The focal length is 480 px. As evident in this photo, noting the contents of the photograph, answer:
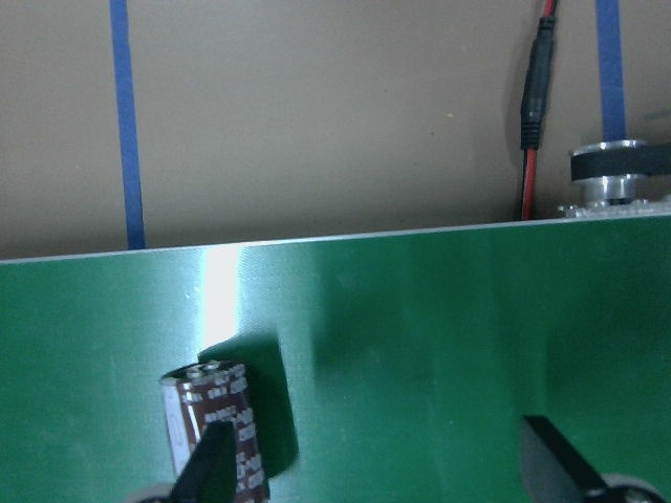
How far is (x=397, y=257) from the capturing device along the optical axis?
6.95 inches

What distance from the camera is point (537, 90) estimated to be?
21.9 cm

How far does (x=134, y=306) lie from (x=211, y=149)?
9.7cm

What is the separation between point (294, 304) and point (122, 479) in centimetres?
10.4

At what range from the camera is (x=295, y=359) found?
18.5cm

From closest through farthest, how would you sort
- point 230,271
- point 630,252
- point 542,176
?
point 630,252 < point 230,271 < point 542,176

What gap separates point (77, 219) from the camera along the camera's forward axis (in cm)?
26.8

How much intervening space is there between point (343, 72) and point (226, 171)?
7.8cm

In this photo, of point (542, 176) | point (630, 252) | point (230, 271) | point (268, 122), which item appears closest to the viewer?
point (630, 252)

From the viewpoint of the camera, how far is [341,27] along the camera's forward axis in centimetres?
24.1

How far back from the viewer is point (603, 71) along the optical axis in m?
0.222

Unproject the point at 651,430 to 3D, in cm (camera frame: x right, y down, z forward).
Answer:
(10.6, 6.2, 16.5)

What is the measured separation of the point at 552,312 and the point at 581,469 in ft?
0.211

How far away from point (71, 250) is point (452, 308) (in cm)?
21.4

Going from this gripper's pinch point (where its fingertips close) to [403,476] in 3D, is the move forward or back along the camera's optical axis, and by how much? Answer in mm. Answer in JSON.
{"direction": "forward", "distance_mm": 19}

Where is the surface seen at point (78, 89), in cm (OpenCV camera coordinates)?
(-14.5, -8.7, 26.5)

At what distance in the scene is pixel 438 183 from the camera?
0.774 feet

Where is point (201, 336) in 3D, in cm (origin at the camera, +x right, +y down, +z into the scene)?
(-5.5, 3.5, 19.1)

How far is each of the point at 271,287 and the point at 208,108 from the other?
4.72 inches

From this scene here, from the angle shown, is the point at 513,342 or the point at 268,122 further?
the point at 268,122

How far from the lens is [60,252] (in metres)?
0.271

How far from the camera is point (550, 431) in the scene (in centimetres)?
13.4

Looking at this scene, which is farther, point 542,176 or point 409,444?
point 542,176

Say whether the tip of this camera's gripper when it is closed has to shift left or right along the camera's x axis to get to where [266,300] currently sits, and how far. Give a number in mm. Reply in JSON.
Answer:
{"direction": "left", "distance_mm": 40}

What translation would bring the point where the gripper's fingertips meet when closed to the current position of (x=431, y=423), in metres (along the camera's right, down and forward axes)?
(0.022, 0.004, 0.017)

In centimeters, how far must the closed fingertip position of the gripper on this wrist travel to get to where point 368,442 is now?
2.5

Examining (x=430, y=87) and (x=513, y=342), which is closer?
(x=513, y=342)
